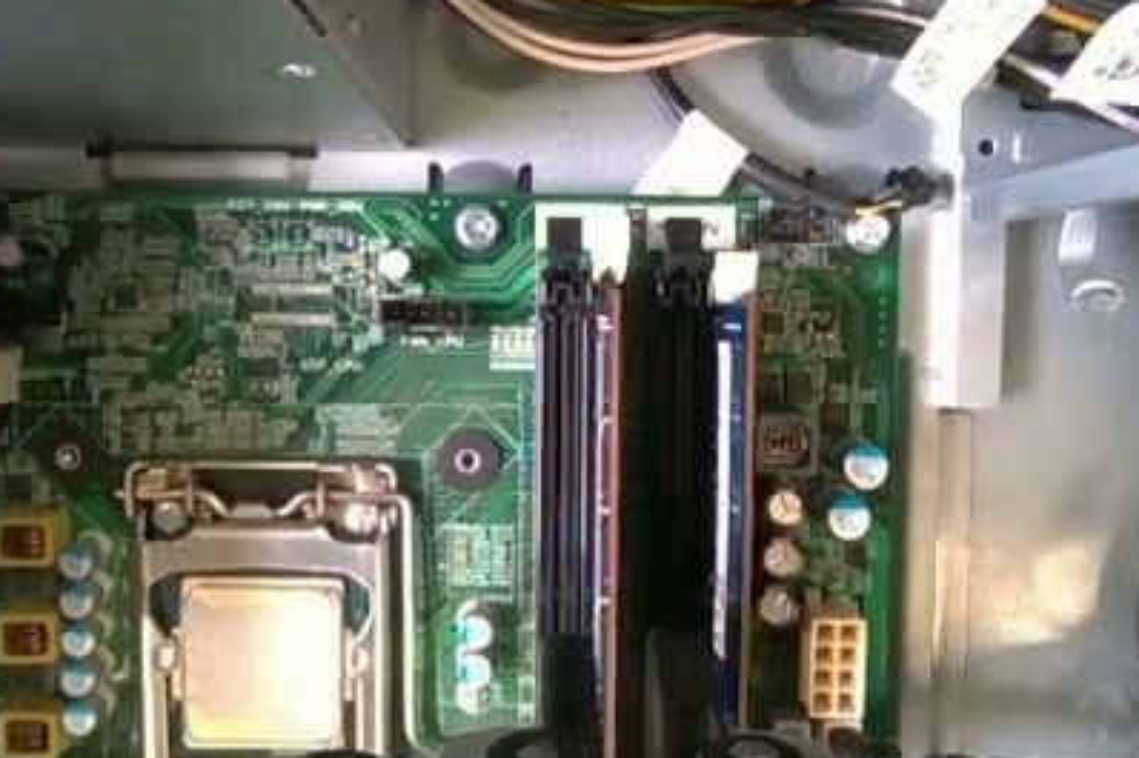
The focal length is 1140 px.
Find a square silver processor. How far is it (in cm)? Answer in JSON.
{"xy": [258, 687], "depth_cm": 21.0}
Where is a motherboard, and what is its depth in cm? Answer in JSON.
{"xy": [55, 513], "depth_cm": 20.8}
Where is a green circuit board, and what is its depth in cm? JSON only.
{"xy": [301, 330], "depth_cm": 21.0}
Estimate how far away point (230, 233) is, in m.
0.209
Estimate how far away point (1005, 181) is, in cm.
19.9
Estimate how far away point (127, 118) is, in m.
0.181
